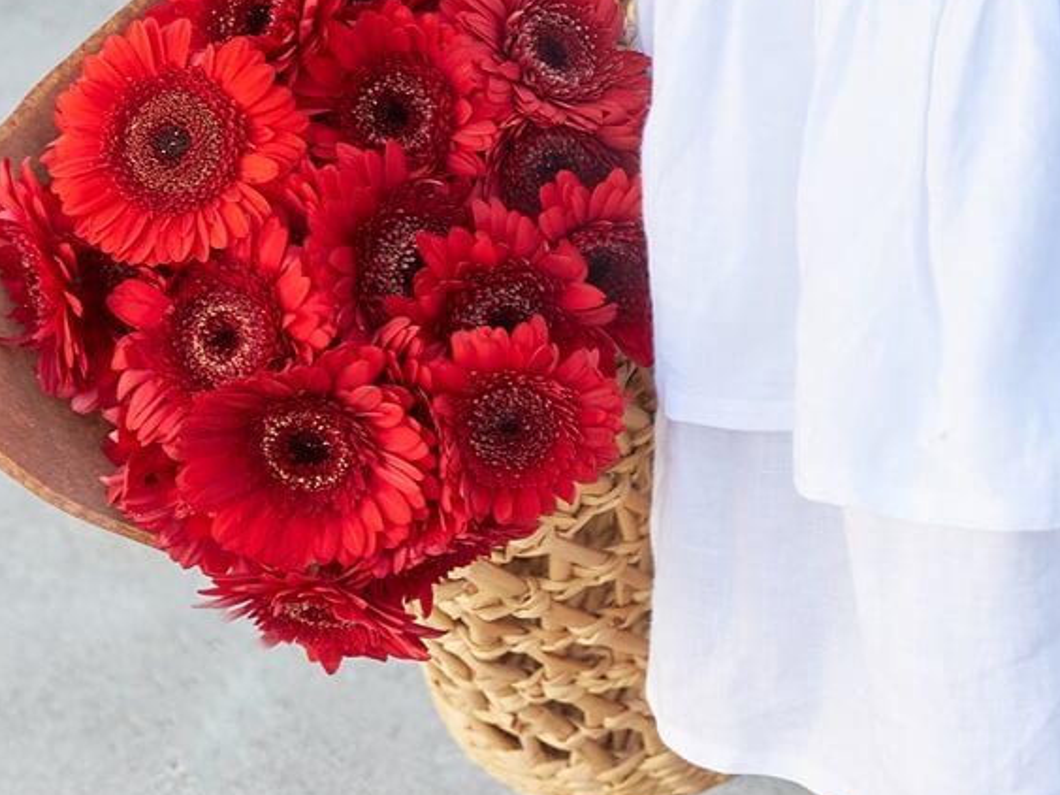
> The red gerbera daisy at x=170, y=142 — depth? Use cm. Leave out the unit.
132
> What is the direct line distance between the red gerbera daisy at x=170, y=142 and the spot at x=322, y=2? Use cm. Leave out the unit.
7
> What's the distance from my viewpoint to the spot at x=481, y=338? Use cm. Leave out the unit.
129
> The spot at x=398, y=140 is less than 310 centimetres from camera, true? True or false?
True.
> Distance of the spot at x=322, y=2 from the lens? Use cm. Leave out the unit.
134
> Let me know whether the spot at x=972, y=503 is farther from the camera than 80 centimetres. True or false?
True.
